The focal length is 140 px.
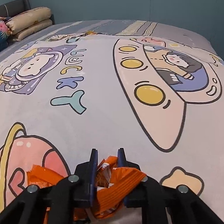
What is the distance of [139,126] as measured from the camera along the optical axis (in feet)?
0.538

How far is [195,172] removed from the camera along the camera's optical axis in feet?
0.369

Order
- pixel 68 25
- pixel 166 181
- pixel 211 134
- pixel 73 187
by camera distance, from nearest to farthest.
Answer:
pixel 73 187, pixel 166 181, pixel 211 134, pixel 68 25

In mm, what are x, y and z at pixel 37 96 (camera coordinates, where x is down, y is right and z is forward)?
(-31, -143, 233)

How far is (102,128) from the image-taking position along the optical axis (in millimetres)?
171

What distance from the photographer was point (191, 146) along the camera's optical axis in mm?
133

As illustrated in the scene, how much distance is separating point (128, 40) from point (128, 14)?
996mm

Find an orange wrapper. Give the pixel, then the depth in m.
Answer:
(118, 179), 0.076 m

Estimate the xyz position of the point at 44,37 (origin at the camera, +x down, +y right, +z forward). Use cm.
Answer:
(-57.4, -51.1, 82.9)

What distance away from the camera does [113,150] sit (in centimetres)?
14.7

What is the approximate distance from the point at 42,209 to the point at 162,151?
126 mm

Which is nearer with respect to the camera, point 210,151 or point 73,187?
point 73,187

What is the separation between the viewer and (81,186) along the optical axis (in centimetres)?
7.2

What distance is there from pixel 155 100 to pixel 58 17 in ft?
5.928

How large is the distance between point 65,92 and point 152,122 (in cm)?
15.6

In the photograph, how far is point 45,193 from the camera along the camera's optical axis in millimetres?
65

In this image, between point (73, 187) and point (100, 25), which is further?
point (100, 25)

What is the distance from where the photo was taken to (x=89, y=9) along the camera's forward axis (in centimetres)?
114.6
